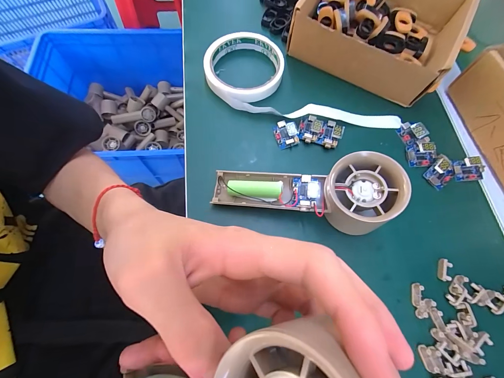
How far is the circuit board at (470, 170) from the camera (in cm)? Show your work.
Opposite edges: (453, 167), (484, 167)
Physical size: about 3.2 cm
Size in the image = 484 - 453 = 31 px
Focal length: about 240 px
Depth = focal length * physical size / size in the image = 240 * 3.2 / 31 = 24.8 cm
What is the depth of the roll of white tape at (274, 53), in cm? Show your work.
Opposite edges: (229, 33), (388, 128)
Physical size: about 21.6 cm
Size in the image = sqrt((388 - 229)^2 + (128 - 33)^2) = 185 px
Depth = focal length * physical size / size in the image = 240 * 21.6 / 185 = 28.0 cm
